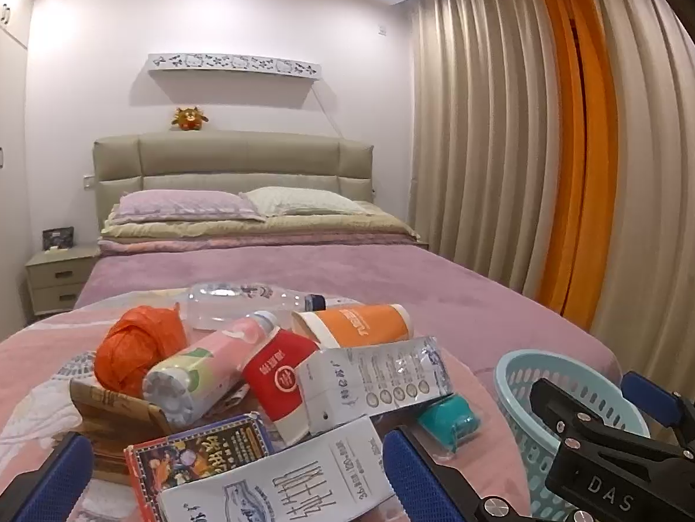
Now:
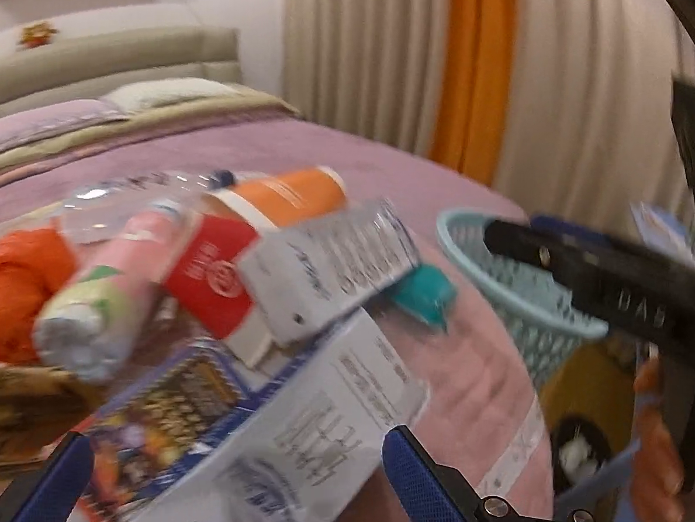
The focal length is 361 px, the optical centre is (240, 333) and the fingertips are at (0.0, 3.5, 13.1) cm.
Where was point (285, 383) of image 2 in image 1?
[291, 447]
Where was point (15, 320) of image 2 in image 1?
[131, 367]
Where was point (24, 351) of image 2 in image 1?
[132, 390]
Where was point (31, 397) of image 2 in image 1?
[127, 417]
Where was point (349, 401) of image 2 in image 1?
[335, 473]
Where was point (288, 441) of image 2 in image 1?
[281, 484]
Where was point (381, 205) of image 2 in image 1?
[425, 342]
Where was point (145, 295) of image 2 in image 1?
[227, 377]
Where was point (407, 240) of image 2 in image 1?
[442, 374]
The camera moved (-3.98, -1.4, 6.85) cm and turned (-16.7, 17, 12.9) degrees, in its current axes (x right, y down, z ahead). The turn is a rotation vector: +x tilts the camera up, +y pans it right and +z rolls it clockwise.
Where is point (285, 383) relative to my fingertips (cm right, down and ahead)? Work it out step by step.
In image 1: (291, 447)
Lens distortion: small
Without the rotation = (291, 447) rotated by (16.7, -17, -12.9) degrees = (195, 337)
Disparity in x = 195 - 285 = -90 px
Pixels from centre = 195 - 240 = -45 px
Depth = (focal length · move right - pixels from centre · move ahead) / disparity = (361 · (-3.98) - (-45) · 6.85) / (-90) = (-1436.78 - (-308.25)) / (-90) = -1128.53 / (-90) = 12.5 cm
Right of the camera = (x - centre x) · depth / focal length = (285 - 240) · 12.5 / 361 = 1.6 cm
Down from the camera = (y - centre y) · depth / focal length = (383 - 333) · 12.5 / 361 = 1.7 cm
Offset = (right, down, depth) - fingertips = (1.6, 1.7, 12.5) - (0.0, 3.5, 13.1) = (1.6, -1.8, -0.6) cm
Between the fingers? maybe
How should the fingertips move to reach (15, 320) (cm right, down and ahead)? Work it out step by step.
In image 1: (131, 367)
Lens distortion: too large to triangulate
Estimated depth ≈ 16.6 cm
Right of the camera ≈ -12.1 cm
Down from the camera ≈ -0.7 cm
Offset = (right, down, depth) - fingertips = (-12.1, -0.7, 16.6) - (0.0, 3.5, 13.1) = (-12.1, -4.2, 3.5) cm
Between the fingers? no
